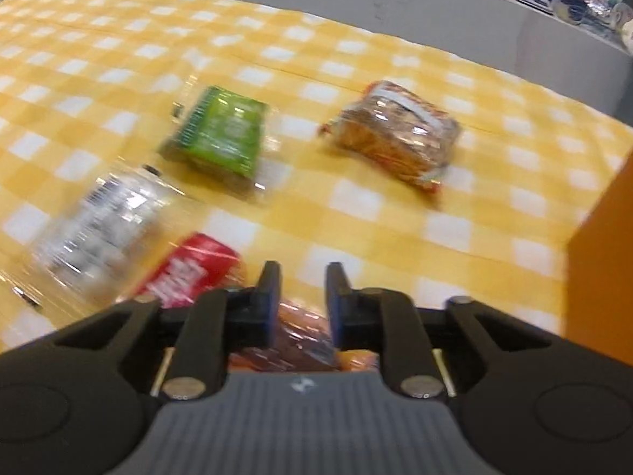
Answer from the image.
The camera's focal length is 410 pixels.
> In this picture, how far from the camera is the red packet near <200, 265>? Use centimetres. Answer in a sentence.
The red packet near <200, 265> appears at a camera distance of 18.2 centimeters.
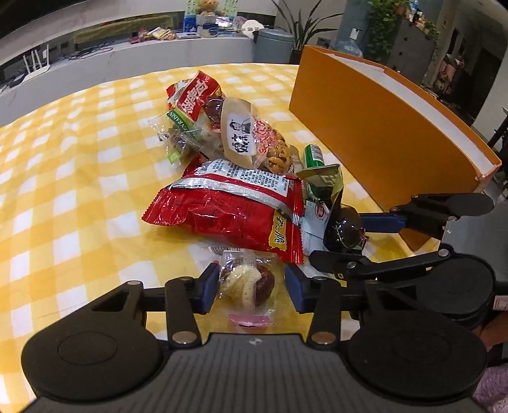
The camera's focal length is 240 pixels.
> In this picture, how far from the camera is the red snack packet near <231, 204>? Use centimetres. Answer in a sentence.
The red snack packet near <231, 204> appears at a camera distance of 17.2 centimeters.
